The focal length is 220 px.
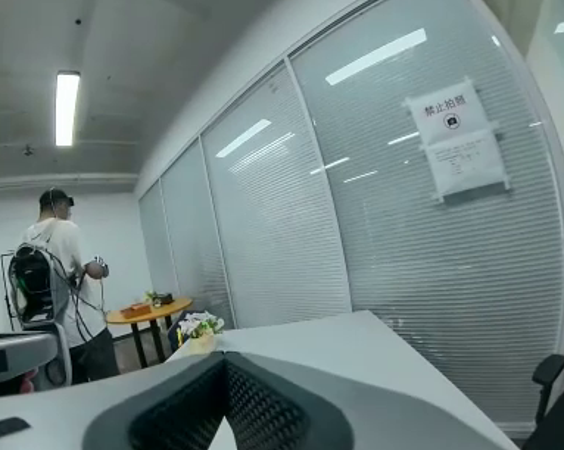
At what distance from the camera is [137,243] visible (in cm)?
346.2

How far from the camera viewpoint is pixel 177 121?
238.0 cm

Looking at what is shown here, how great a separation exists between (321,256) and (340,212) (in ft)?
0.958

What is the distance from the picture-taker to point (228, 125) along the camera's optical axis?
5.970 feet

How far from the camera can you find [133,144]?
11.372ft

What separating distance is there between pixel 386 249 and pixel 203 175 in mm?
1733

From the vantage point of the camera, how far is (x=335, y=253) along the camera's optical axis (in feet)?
4.354

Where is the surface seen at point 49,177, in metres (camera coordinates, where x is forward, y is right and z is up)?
(2.240, -3.473, 0.870)

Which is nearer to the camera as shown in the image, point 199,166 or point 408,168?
point 408,168

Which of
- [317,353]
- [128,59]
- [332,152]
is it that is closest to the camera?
[317,353]

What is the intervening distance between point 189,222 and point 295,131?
158.9cm

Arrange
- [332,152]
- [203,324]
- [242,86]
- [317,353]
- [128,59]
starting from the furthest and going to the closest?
[128,59] → [242,86] → [332,152] → [203,324] → [317,353]

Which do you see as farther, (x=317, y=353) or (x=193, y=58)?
(x=193, y=58)

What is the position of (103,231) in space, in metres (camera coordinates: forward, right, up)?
(3.058, -3.044, -0.053)

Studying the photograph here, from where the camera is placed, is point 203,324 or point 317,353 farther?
point 203,324

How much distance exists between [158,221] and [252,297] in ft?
6.898

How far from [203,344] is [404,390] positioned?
2.676ft

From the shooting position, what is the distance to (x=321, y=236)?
137.5 cm

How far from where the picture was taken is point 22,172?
2061mm

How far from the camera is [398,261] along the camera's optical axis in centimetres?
111.3

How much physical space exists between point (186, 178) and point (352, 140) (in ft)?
6.062

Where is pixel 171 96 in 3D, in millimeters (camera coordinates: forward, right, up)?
(2432, -1317, 1698)

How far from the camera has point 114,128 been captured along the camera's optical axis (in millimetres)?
3060
